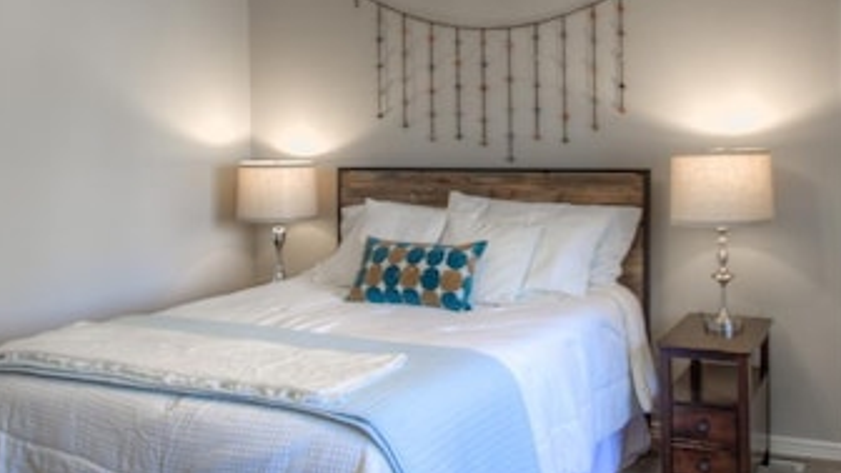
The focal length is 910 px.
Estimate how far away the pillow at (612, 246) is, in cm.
381.4
